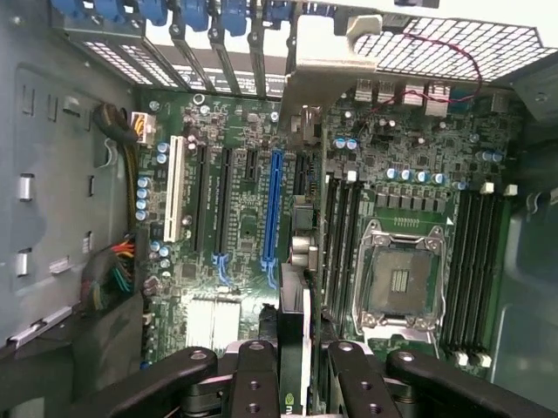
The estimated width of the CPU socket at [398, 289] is 8 cm.
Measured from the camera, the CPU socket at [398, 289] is 30 cm away.
